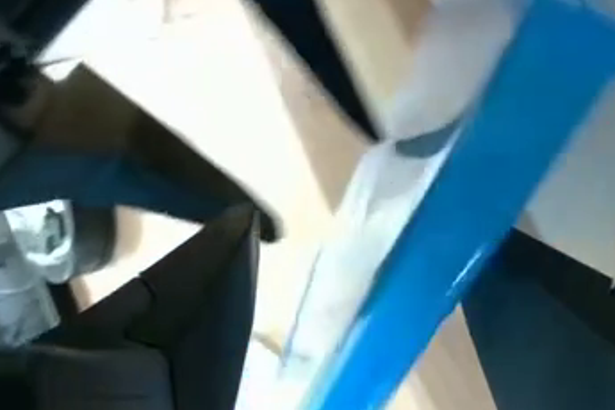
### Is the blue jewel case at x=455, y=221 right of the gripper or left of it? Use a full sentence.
The blue jewel case at x=455, y=221 lies to the gripper's right.

